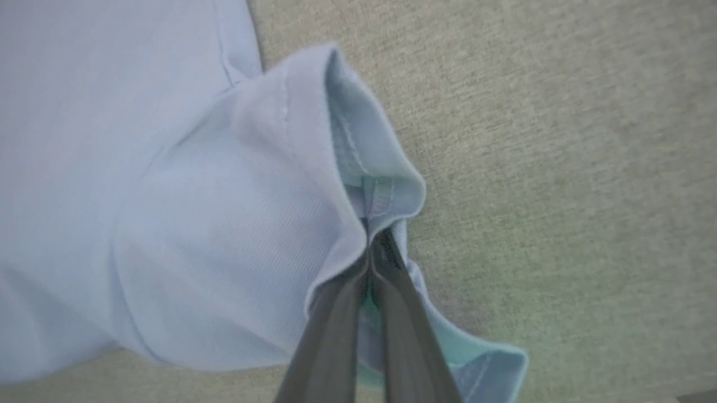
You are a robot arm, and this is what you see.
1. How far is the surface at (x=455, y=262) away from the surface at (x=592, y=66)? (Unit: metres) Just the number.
0.070
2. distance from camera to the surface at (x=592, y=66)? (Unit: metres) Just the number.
0.077
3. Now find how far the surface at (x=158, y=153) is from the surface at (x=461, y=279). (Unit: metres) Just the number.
0.130
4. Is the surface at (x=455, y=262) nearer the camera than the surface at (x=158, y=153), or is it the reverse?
surface at (x=455, y=262)
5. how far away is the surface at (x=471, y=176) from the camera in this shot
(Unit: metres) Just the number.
0.088
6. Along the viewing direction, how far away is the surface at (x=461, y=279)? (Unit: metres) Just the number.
0.091
